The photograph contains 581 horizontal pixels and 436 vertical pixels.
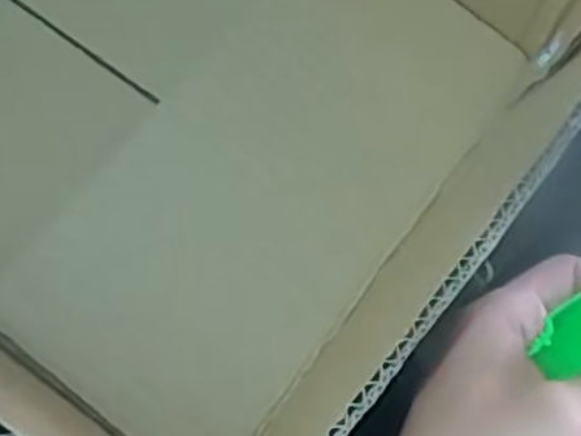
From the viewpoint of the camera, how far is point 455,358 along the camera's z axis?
0.256m

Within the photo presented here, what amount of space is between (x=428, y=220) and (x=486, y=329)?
4.8 centimetres

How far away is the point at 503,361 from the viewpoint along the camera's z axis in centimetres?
24.7

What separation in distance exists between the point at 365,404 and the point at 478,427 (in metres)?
0.057

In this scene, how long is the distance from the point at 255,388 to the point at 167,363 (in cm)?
3.0

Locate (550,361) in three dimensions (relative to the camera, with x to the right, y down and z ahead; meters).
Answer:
(0.084, 0.046, 0.261)

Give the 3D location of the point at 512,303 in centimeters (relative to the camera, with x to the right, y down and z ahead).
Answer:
(7.3, 2.8, 26.3)

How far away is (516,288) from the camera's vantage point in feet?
0.879

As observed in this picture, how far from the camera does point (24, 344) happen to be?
266 millimetres

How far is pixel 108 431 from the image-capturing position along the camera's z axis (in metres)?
0.257

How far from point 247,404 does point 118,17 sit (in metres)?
0.155

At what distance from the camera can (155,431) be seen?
0.854 ft

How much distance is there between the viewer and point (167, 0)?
12.32 inches

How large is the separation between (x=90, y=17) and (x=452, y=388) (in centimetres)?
19.4

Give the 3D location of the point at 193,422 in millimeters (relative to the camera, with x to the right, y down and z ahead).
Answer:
(-31, 64, 264)

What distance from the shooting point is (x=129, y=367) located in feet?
0.859

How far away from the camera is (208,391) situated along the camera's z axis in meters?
0.267

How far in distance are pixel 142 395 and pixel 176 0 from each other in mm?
149
